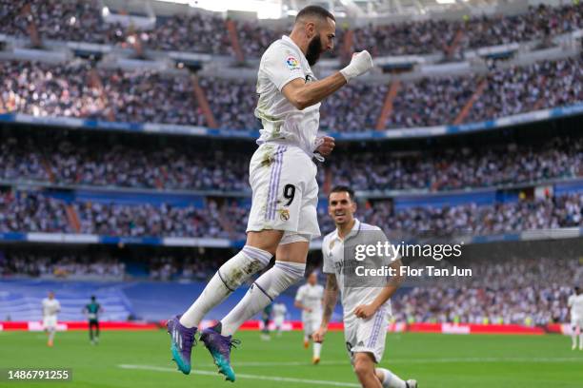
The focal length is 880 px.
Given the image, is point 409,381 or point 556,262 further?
point 556,262

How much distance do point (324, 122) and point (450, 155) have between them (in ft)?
32.5

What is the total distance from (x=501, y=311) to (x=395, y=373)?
114ft

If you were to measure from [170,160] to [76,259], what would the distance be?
1057 cm

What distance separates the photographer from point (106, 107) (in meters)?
64.7

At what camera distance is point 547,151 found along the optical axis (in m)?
61.0

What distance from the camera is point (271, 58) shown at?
25.6 feet

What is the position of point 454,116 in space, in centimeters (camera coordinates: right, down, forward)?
(1200, -570, 6494)

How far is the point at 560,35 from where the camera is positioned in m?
62.0

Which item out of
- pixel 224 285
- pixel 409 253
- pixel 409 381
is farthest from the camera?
pixel 409 253

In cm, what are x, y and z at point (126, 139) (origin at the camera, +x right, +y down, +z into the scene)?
(-1270, -421, 6794)

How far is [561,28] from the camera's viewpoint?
62.5 m

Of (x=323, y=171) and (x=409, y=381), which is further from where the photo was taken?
(x=323, y=171)

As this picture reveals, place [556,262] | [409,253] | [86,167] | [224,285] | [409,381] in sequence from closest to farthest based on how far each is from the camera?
1. [224,285]
2. [409,381]
3. [409,253]
4. [556,262]
5. [86,167]

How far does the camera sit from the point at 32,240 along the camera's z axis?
194 feet

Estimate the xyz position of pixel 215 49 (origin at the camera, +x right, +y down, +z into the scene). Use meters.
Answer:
(-6.13, -11.69, 71.62)

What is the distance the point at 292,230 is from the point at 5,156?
58.9m

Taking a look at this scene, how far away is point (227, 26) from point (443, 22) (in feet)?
59.0

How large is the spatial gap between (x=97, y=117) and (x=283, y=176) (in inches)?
2281

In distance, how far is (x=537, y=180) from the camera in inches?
2329

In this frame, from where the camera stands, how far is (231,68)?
2820 inches

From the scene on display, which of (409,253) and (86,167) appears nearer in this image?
(409,253)

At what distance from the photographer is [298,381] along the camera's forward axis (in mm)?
17266
